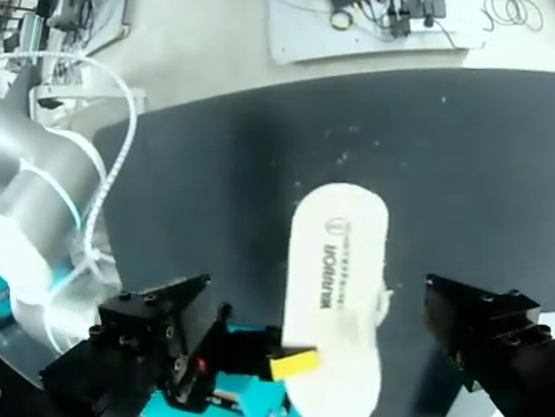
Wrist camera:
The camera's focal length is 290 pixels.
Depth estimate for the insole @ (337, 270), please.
I'd say 20.1 cm.
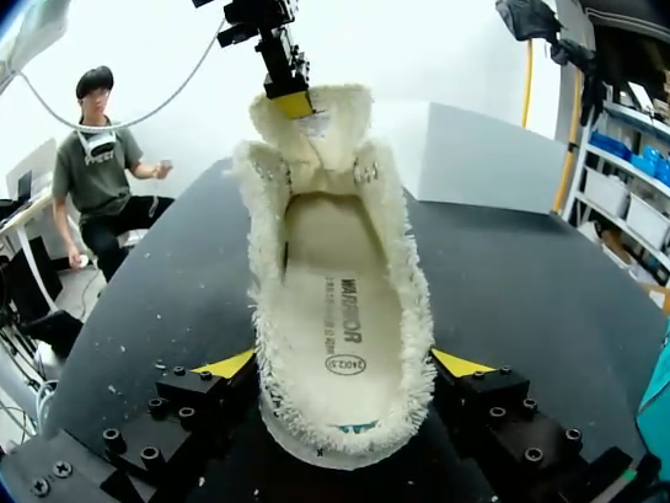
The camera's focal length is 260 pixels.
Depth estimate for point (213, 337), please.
I'd say 14.0 cm.
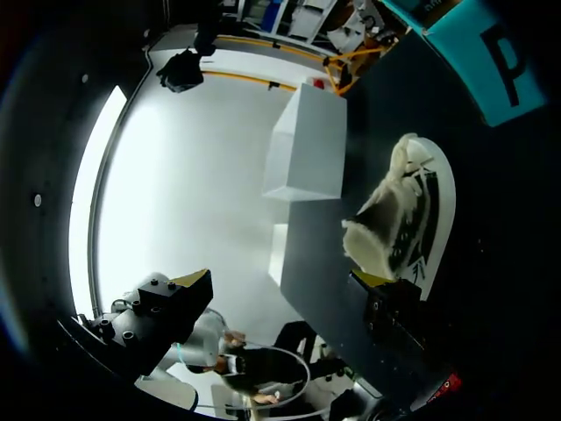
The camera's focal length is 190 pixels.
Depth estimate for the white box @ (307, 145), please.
I'd say 41.0 cm.
